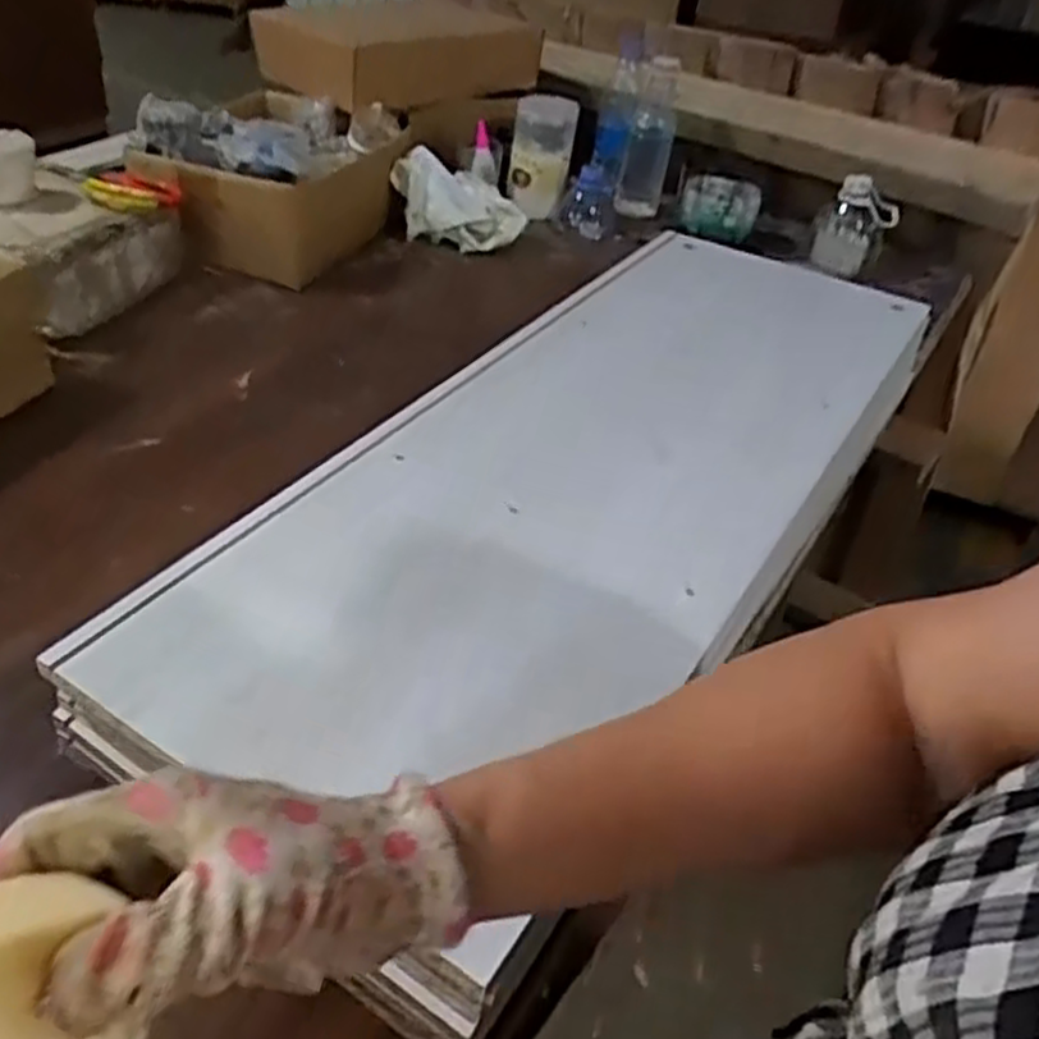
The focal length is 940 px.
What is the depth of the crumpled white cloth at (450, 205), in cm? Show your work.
Opposite edges: (392, 169), (515, 240)
Physical size ≈ 19.5 cm
Apparent size = √((515 - 392)² + (240 - 169)²) = 142 px
Depth = focal length × physical size / apparent size = 940 × 19.5 / 142 = 129.1 cm
